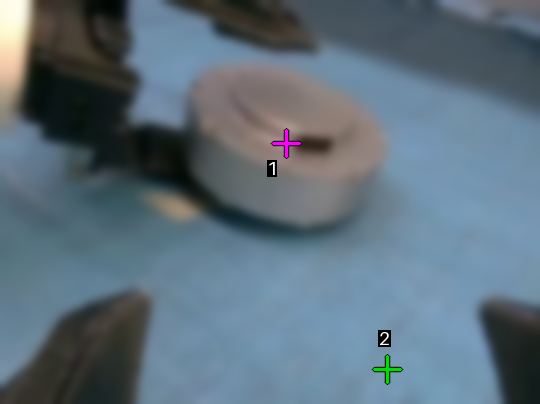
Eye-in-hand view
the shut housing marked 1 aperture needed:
0.089 meters
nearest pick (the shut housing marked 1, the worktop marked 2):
The worktop
